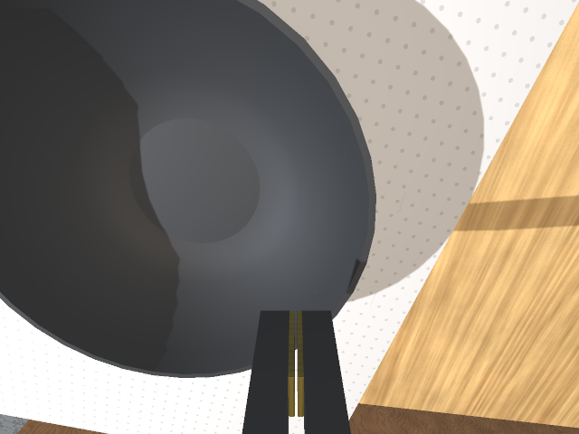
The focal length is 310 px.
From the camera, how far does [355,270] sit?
0.479 ft

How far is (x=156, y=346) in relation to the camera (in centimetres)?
18.5

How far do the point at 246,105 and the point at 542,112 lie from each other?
164 mm

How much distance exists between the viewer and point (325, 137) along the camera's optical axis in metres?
0.145

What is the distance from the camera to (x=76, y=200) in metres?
0.180

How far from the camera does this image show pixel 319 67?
111mm

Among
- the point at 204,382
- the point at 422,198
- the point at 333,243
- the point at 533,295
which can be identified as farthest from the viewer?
the point at 204,382

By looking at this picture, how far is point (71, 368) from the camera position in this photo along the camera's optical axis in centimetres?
26.1

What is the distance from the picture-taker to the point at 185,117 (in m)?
0.173

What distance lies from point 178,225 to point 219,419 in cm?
19.9

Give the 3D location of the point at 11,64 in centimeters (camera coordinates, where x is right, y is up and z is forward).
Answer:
(-11.6, 6.3, 12.8)

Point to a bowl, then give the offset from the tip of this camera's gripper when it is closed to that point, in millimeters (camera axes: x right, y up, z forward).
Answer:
(174,179), offset (-73, 66, 66)

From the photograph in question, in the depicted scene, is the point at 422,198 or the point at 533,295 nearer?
the point at 422,198

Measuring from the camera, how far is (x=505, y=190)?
0.191 m

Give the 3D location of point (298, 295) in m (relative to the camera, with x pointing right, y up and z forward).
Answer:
(0.005, -0.046, 0.180)

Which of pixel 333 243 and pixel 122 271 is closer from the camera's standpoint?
pixel 333 243

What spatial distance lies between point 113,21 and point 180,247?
0.419ft

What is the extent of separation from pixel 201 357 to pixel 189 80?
0.508ft
